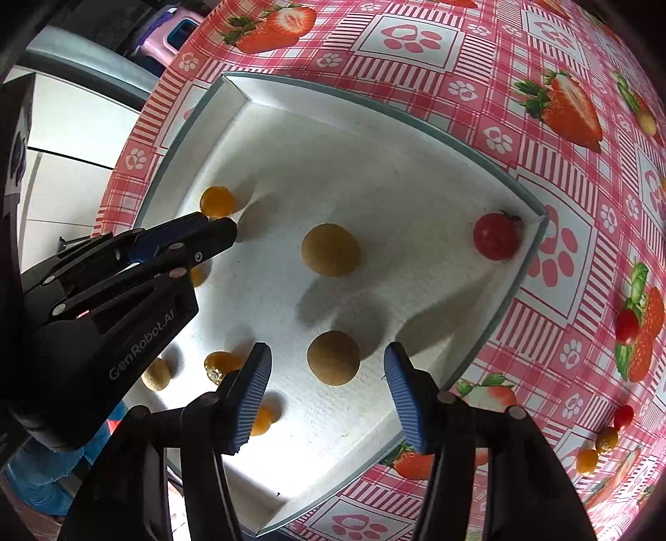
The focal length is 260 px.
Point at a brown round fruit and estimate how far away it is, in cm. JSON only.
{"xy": [334, 357], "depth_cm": 11.3}
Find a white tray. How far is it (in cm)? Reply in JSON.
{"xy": [306, 155], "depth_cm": 13.8}
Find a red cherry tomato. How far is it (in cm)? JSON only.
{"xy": [495, 229], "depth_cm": 9.6}
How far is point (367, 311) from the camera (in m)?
0.13
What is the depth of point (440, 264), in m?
0.12
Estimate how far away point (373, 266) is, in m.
0.13
